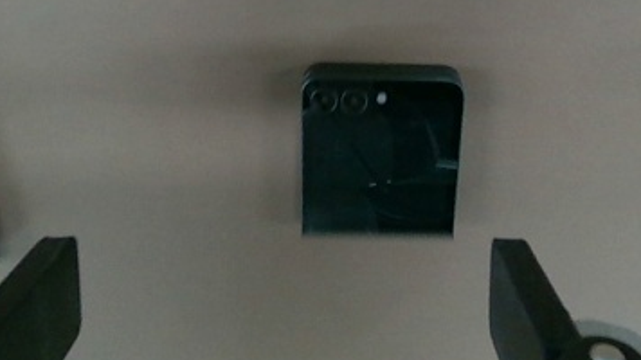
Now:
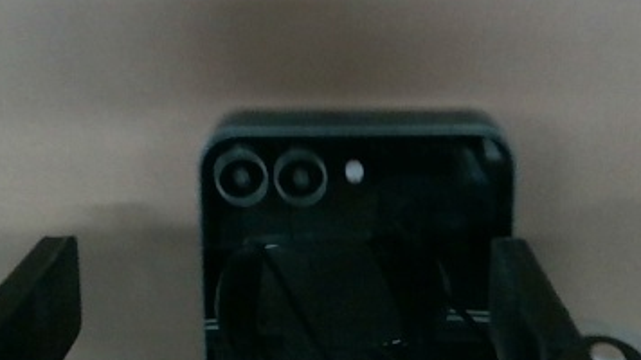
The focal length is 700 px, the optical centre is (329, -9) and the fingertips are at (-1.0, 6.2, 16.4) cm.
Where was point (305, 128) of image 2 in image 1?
[354, 74]
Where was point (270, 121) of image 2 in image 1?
[335, 66]
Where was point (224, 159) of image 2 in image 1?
[313, 91]
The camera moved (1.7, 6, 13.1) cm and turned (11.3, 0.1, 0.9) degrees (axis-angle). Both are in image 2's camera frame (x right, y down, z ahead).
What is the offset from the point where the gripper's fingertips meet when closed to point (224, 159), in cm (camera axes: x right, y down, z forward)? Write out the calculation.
Same point in image 1: (313, 91)
Lens distortion: small
Without the rotation = (313, 91) rotated by (-11.3, -0.1, -0.9) degrees = (314, 238)
Parallax in x = 314 − 224 = 90 px
Pixels from centre = 314 − 329 = -15 px
Depth = (focal length × move right − pixels from centre × move ahead) / parallax = (700 × 1.7 − (-15) × 13.1) / 90 = (1190 − (-196.5)) / 90 = 1386.5 / 90 = 15.4 cm
Right of the camera = (x − centre x) × depth / focal length = (224 − 329) × 15.4 / 700 = -2.3 cm
Down from the camera = (y − centre y) × depth / focal length = (159 − (-9)) × 15.4 / 700 = 3.7 cm
Offset = (right, down, depth) − fingertips = (-2.3, 3.7, 15.4) − (-1.0, 6.2, 16.4) = (-1.3, -2.5, -1.0) cm
Between the fingers? no
